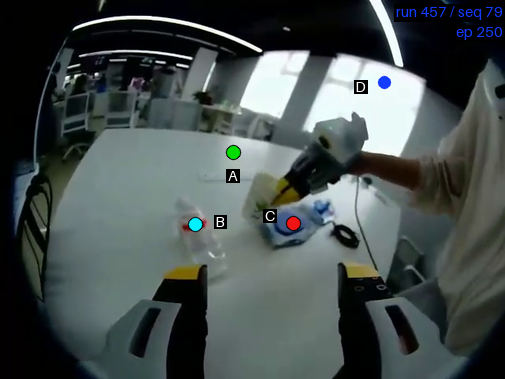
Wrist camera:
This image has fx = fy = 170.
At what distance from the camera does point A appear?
I'd say 82.1 cm.

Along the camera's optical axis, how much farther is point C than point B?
Around 19.3 cm deeper.

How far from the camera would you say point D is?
It's about 167.9 cm away.

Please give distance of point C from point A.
Straight line: 53.5 cm.

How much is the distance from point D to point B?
Best guess: 298.9 cm.

